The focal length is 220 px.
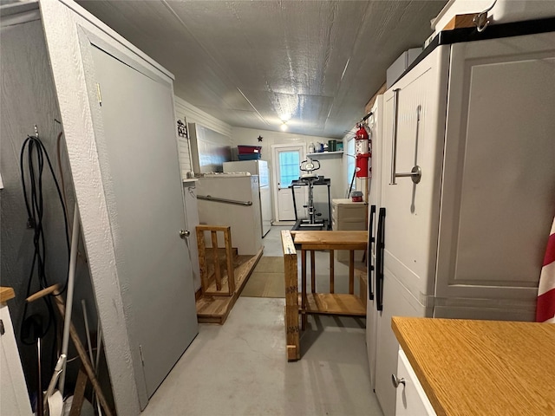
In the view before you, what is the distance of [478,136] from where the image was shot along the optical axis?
2.45 ft

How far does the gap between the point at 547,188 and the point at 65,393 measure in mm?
2624

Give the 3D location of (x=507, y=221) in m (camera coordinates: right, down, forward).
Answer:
(0.80, 0.05, 0.78)

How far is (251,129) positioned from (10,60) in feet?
17.0

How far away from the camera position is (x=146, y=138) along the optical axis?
152cm

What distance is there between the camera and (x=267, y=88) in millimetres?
2805

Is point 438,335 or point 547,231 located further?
point 547,231

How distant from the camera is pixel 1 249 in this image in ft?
4.22

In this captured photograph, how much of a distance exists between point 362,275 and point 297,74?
2361mm

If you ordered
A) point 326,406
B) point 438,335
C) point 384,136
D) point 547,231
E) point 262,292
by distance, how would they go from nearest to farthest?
point 438,335 < point 547,231 < point 384,136 < point 326,406 < point 262,292

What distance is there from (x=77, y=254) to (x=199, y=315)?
1419 millimetres

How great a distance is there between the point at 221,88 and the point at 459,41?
2838 mm

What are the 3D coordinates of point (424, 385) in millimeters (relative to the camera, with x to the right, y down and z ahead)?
(343, 414, 521)

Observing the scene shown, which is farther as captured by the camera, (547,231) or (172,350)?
(172,350)

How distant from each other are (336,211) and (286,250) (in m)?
2.16

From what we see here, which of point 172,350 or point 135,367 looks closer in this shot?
point 135,367

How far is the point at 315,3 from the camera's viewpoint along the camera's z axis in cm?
132

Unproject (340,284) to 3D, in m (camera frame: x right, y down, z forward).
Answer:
(0.85, 1.04, 3.03)

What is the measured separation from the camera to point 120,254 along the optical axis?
1295mm

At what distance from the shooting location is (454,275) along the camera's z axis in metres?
0.84

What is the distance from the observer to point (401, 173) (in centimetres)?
97

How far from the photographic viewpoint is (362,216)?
3.55 metres

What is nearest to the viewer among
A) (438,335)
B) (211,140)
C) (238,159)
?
(438,335)
